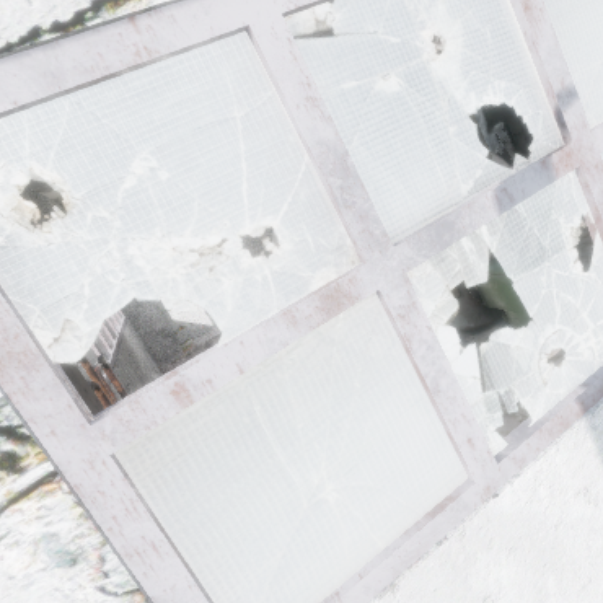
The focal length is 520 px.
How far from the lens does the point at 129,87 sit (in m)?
9.18

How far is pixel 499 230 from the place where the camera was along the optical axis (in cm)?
982

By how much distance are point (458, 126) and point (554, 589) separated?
18548mm

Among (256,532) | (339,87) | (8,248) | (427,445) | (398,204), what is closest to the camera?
(256,532)

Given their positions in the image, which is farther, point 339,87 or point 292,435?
point 339,87

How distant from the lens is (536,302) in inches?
333

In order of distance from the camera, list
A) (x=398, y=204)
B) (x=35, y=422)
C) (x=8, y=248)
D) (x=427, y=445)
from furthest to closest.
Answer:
1. (x=398, y=204)
2. (x=8, y=248)
3. (x=427, y=445)
4. (x=35, y=422)

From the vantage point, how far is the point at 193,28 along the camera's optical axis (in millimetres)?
1941

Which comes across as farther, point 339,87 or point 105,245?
point 339,87

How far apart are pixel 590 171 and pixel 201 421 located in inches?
236

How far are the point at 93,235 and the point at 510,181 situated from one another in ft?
60.6

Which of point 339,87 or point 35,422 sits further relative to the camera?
point 339,87

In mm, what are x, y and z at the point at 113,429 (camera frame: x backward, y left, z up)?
(-2021, 639, -438)

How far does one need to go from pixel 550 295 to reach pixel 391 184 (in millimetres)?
3425

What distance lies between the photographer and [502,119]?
1583 cm

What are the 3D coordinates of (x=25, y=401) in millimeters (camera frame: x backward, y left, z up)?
(-1941, 890, -318)

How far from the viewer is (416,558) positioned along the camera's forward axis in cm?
241

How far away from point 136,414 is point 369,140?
2070cm

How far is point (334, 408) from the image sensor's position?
1056 cm

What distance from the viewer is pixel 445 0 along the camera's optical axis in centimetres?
1352

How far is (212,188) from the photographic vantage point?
19.8 metres

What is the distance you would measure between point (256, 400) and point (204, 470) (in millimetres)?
1168

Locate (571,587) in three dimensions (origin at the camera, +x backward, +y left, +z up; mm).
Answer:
(-2637, -1409, -1473)
